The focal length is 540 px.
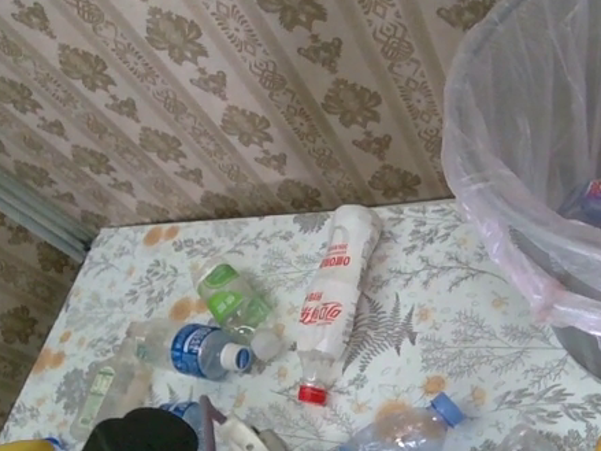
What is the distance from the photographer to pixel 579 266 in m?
0.243

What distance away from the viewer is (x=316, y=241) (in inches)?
28.09

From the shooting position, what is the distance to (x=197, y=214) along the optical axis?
863 millimetres

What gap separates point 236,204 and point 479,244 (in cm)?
37.3

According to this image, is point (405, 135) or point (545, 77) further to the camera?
point (405, 135)

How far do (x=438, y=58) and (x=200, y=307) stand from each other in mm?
454

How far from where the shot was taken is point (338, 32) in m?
0.508

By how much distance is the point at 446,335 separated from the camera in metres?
0.551

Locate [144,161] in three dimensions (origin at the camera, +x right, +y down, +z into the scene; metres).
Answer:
(-0.220, -0.090, 0.769)

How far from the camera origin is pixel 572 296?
298mm

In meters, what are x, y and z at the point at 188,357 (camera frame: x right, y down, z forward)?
(-0.132, 0.155, 0.628)

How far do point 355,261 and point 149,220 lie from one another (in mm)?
445

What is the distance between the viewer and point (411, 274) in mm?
614

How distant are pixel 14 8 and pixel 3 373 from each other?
23.51 inches

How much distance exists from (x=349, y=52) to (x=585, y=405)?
1.278 feet

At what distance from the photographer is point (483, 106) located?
1.113 feet

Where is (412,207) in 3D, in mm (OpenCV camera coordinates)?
(141, -22, 667)

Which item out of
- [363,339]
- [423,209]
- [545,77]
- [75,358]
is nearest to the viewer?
[545,77]

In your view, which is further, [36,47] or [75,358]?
[75,358]

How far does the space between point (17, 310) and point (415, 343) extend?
27.80 inches

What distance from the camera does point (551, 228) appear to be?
10.11 inches

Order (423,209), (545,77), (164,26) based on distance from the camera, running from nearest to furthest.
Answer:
1. (545,77)
2. (164,26)
3. (423,209)
